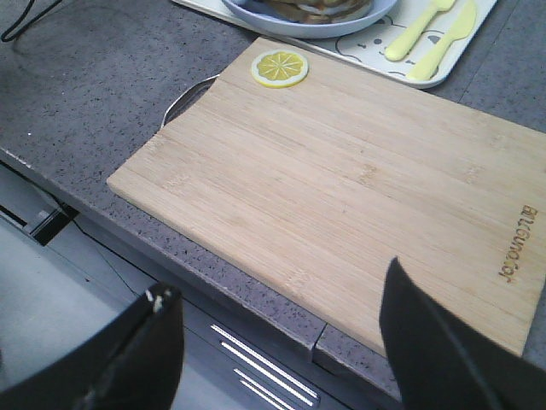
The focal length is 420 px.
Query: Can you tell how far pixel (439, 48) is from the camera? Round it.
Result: 45 cm
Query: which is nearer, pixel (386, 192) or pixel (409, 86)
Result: pixel (386, 192)
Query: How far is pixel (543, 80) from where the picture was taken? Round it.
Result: 43 cm
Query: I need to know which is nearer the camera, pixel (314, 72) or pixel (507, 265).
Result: pixel (507, 265)
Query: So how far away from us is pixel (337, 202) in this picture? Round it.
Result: 34 cm
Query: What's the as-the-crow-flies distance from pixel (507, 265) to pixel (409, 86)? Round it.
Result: 20 cm
